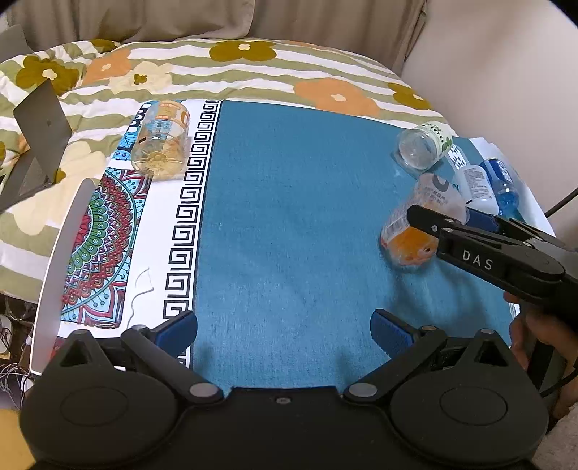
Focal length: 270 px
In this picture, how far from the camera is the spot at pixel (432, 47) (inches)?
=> 35.1
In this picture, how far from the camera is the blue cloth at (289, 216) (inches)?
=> 10.8
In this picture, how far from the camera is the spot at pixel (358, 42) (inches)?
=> 43.7
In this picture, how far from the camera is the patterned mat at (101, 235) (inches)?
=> 8.7
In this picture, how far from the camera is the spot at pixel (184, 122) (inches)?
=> 10.3
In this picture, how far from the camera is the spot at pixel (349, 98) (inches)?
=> 30.6
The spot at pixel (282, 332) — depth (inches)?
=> 8.4
